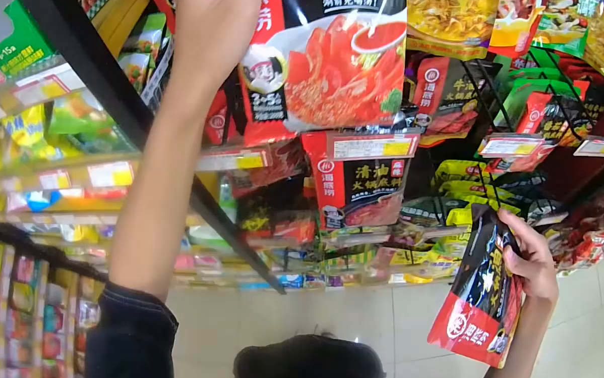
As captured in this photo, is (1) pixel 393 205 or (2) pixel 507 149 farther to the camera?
(1) pixel 393 205

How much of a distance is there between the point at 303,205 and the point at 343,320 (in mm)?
966

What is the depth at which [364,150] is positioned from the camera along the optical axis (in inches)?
13.10

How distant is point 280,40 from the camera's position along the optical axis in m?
0.22

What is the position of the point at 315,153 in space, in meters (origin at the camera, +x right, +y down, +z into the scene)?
(0.018, -0.048, 0.413)

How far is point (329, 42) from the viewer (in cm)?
21.7

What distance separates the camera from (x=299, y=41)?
21.7cm

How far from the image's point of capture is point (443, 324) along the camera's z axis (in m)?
0.26

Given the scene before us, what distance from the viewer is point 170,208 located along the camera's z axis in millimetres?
251

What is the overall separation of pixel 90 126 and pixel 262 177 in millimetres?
312

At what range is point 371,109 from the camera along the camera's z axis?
0.26 m

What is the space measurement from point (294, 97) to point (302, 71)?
24 millimetres

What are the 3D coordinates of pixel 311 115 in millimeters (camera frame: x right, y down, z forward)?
(9, -62, 257)

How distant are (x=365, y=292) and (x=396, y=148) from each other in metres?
1.25

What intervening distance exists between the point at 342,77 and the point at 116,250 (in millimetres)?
262

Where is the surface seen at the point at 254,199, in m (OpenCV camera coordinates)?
(-0.109, 0.023, 0.710)

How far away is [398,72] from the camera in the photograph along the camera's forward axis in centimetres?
24.2

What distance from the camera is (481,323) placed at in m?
0.28

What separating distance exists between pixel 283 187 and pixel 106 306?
1.646ft
